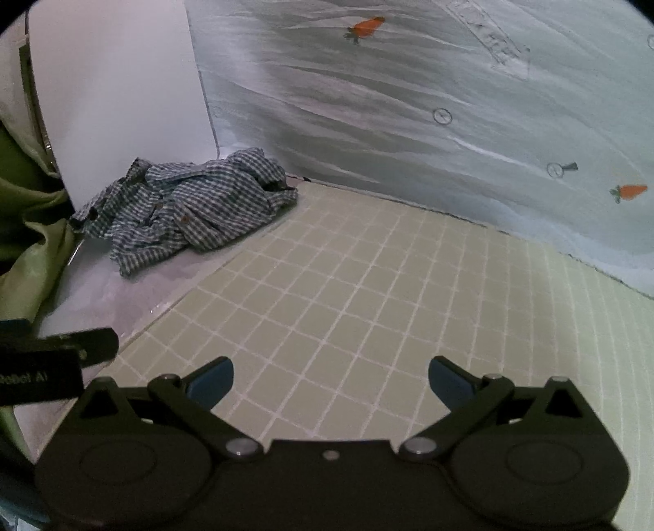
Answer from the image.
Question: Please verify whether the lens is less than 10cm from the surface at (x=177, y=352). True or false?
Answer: false

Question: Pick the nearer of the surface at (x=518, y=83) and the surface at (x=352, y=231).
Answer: the surface at (x=518, y=83)

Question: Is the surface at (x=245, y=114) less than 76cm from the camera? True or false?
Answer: true

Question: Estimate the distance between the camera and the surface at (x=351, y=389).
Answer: 28.0cm

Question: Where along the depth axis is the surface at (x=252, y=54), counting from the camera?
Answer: 44.6cm

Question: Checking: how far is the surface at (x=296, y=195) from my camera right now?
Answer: 54.2cm

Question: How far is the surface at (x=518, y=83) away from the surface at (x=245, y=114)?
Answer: 52.5cm

